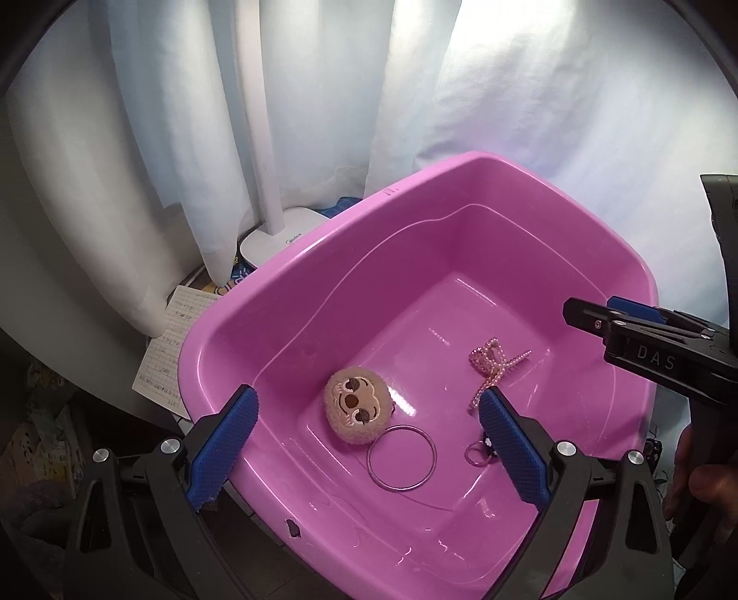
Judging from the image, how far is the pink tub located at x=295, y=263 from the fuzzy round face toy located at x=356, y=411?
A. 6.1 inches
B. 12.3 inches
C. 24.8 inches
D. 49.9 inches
A.
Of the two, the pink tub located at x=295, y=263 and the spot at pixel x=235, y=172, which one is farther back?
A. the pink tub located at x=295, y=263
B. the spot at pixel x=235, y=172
B.
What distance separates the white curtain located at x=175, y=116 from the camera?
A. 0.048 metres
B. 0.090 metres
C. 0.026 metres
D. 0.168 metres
D.
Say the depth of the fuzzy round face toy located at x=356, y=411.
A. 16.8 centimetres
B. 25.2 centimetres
B.
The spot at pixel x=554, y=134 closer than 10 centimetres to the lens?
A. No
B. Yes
A.
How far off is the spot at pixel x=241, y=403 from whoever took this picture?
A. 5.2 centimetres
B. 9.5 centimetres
B.
